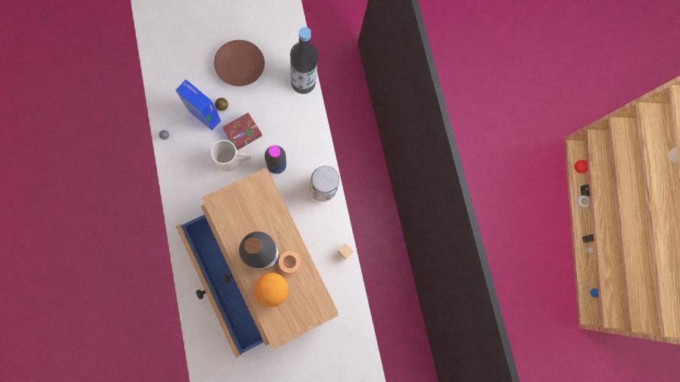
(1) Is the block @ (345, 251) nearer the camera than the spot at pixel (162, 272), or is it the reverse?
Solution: the block @ (345, 251)
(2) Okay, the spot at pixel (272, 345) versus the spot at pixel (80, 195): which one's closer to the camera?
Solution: the spot at pixel (272, 345)
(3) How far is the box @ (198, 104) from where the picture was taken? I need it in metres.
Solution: ~1.25 m
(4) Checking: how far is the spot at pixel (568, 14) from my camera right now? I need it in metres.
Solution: ~2.39 m
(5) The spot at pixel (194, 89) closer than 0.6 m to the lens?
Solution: no
